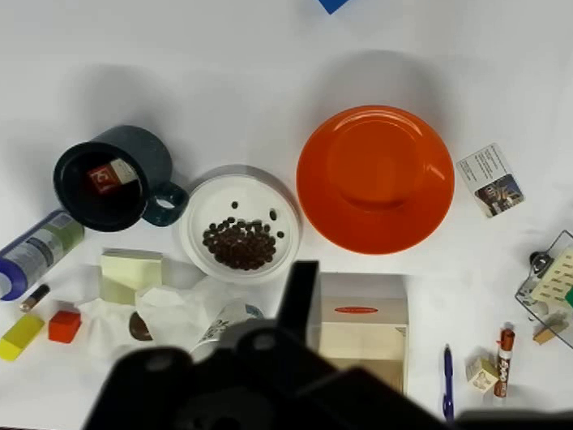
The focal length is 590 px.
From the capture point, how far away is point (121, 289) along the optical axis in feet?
2.665

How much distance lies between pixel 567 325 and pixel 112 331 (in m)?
0.607

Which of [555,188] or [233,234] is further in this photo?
[233,234]

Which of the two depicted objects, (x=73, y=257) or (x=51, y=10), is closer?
(x=51, y=10)

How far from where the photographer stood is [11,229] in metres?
0.808

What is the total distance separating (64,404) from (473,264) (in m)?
0.624

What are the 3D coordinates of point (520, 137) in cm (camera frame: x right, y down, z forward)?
(26.5, -8.8, 64.4)

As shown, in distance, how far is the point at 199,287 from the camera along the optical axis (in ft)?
2.597

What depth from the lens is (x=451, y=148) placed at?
2.179 feet

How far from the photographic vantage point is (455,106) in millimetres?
642

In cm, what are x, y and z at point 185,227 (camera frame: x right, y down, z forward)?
(-12.4, 1.5, 76.7)

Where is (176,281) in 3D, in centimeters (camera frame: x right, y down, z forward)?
(-14.1, 8.7, 80.9)

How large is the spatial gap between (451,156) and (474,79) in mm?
91

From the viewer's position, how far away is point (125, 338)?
0.853 meters

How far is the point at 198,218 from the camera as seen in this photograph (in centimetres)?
76.5

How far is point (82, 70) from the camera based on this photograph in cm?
70.1

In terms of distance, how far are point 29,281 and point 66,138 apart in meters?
0.171

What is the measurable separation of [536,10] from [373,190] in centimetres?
26.6

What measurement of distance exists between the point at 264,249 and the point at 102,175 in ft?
0.684

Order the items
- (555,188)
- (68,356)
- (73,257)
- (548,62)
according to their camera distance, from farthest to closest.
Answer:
(68,356) > (73,257) > (555,188) > (548,62)

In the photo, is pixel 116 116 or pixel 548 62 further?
pixel 116 116

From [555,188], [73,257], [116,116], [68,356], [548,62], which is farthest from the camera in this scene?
[68,356]

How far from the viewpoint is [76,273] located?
827 mm
